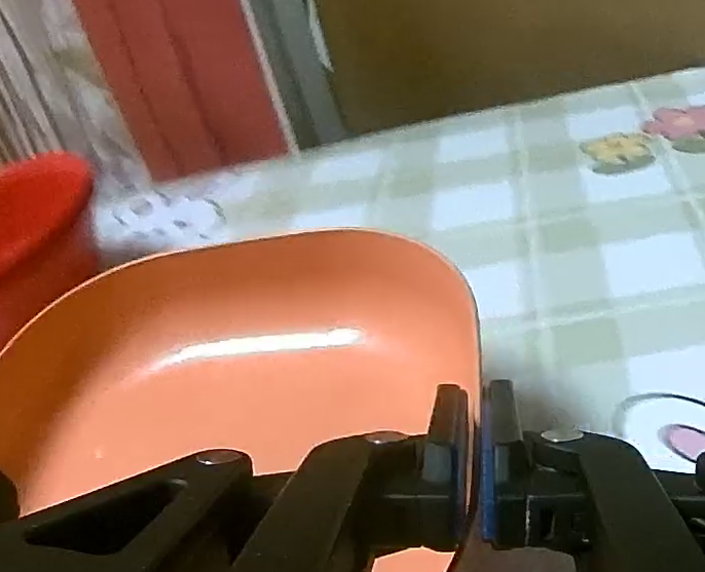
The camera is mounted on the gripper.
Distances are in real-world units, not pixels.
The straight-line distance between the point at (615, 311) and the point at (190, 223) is twenty-three centimetres.
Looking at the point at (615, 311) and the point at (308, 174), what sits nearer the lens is the point at (615, 311).
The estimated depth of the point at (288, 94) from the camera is forty-six centimetres.
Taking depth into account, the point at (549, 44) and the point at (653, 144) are fifteen centimetres apart.
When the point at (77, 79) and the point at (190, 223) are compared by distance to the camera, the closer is the point at (190, 223).
